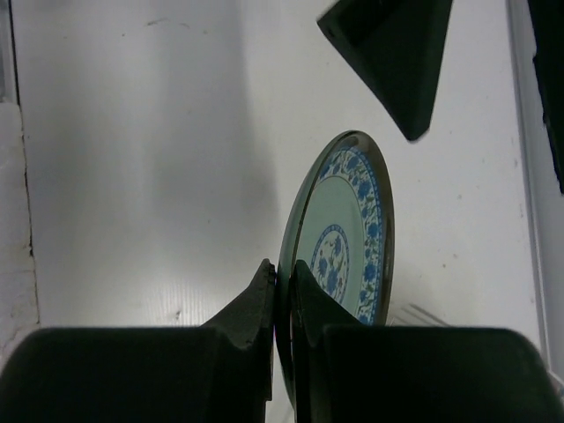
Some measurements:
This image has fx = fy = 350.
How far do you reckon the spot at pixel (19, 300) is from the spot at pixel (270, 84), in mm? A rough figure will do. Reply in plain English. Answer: The straight-line distance between the spot at pixel (19, 300) and the spot at pixel (270, 84) is 315 millimetres.
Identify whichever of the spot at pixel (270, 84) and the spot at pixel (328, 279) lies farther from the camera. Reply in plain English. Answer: Of the pair the spot at pixel (270, 84) and the spot at pixel (328, 279), the one farther out is the spot at pixel (270, 84).
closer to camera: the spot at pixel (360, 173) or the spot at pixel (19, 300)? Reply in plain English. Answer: From the camera's viewpoint, the closer of the spot at pixel (360, 173) and the spot at pixel (19, 300) is the spot at pixel (360, 173).
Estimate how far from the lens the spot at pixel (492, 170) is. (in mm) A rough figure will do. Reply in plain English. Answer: Measured from the camera, the spot at pixel (492, 170) is 538 millimetres away.
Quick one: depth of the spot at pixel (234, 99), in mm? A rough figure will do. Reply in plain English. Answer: The depth of the spot at pixel (234, 99) is 369 millimetres.
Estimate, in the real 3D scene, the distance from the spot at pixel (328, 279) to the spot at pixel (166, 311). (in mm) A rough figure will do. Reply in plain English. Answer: The distance of the spot at pixel (328, 279) from the spot at pixel (166, 311) is about 213 millimetres.
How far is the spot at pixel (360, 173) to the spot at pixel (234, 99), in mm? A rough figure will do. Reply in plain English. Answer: The real-world distance between the spot at pixel (360, 173) and the spot at pixel (234, 99) is approximately 228 millimetres.
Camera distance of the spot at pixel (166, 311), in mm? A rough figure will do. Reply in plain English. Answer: The spot at pixel (166, 311) sits 330 millimetres from the camera.
